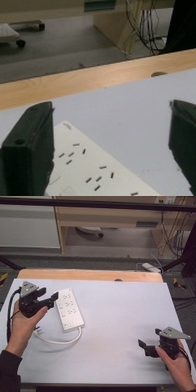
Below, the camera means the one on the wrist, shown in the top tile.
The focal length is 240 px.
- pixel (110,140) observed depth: 13.2 inches
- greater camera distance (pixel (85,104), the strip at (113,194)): pixel (85,104)
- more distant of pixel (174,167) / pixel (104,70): pixel (104,70)
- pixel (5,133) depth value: 12.8 inches
